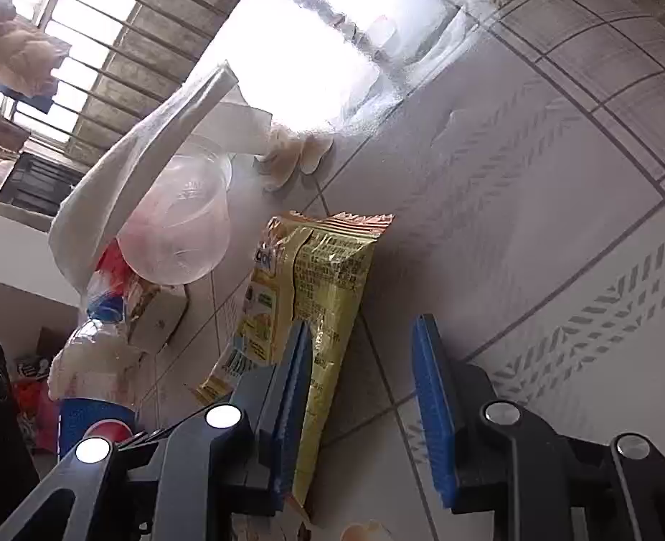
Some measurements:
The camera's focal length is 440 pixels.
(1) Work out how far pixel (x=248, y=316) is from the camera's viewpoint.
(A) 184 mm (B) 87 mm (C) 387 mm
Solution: A
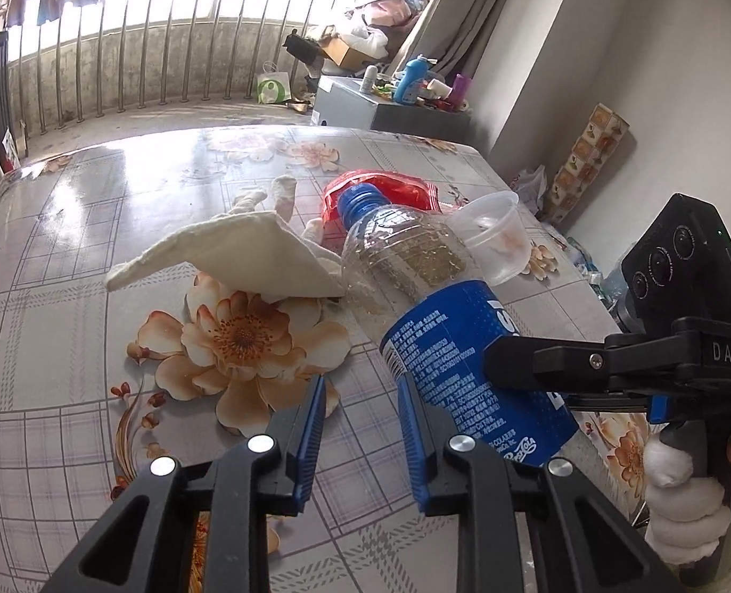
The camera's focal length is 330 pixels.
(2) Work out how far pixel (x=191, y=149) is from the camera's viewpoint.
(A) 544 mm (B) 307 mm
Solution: B
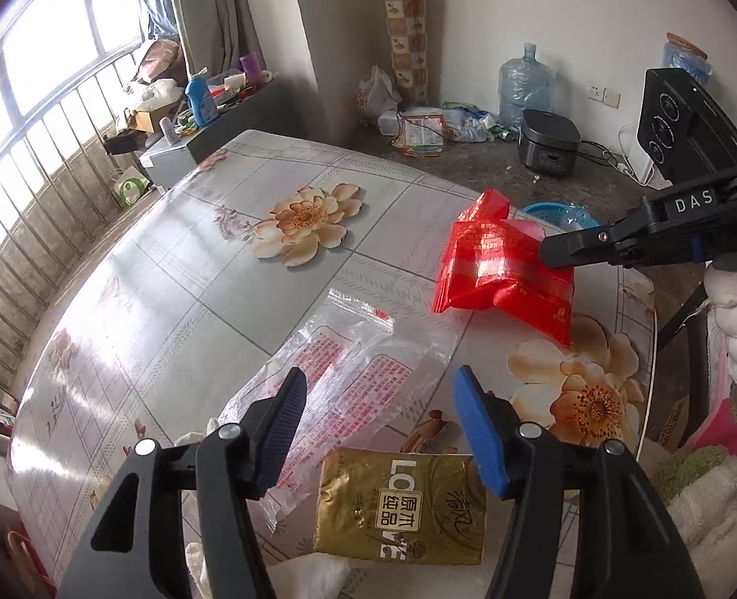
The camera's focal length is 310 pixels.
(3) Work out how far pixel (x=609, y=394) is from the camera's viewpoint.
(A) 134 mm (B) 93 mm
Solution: A
